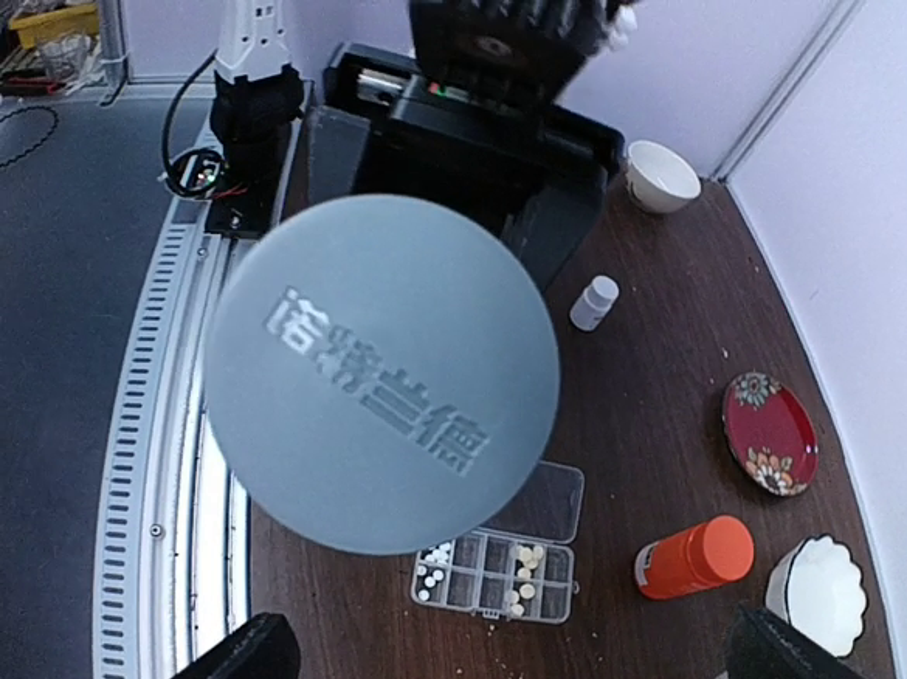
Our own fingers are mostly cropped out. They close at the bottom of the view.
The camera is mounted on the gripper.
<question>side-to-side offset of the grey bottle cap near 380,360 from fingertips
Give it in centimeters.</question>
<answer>left: 1.7</answer>
